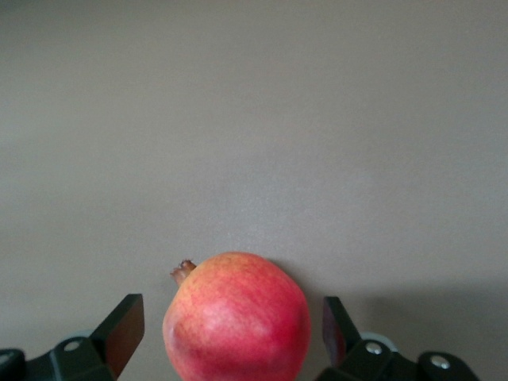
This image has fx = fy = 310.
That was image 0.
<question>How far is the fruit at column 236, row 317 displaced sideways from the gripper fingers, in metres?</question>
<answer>0.002 meters to the right</answer>
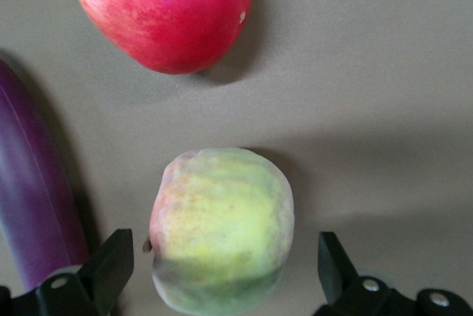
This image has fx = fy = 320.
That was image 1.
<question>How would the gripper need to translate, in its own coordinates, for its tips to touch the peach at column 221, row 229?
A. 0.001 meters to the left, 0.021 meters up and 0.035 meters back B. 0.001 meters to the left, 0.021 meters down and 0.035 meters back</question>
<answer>A</answer>
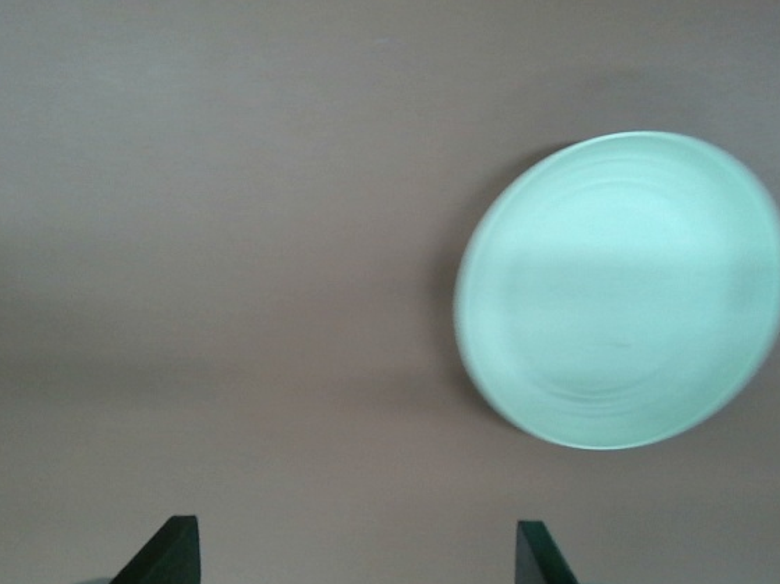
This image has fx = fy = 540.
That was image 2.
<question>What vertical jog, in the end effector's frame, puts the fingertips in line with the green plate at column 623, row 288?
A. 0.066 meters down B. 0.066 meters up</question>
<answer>B</answer>
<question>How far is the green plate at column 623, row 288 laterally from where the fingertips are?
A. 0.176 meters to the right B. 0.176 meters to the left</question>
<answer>A</answer>
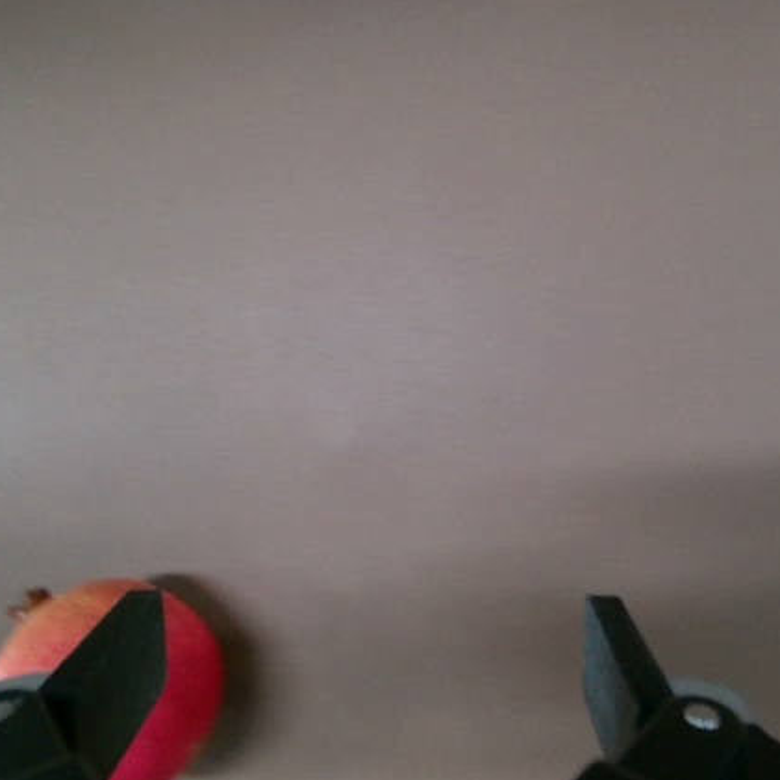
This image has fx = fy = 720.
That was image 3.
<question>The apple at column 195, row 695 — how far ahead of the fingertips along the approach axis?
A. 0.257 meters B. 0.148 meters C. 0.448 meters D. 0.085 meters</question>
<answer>D</answer>
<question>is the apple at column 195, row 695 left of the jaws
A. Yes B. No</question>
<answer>A</answer>
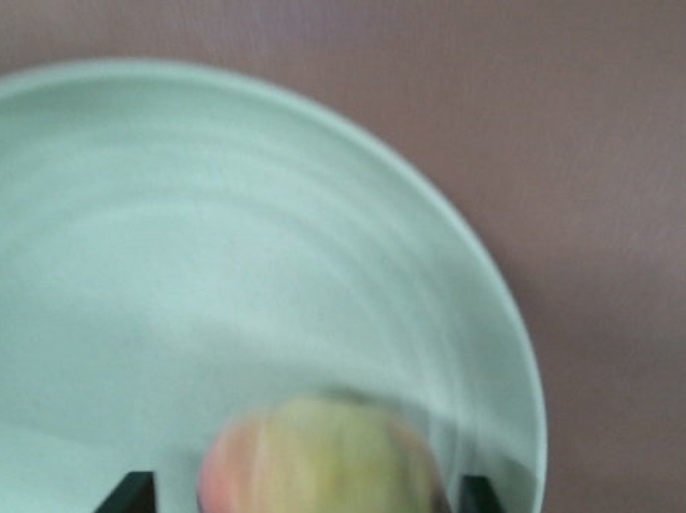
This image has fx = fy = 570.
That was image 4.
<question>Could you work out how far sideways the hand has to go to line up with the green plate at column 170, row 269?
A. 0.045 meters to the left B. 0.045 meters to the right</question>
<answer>A</answer>
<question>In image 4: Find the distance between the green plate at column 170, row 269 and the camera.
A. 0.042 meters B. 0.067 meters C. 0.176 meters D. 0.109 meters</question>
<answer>C</answer>
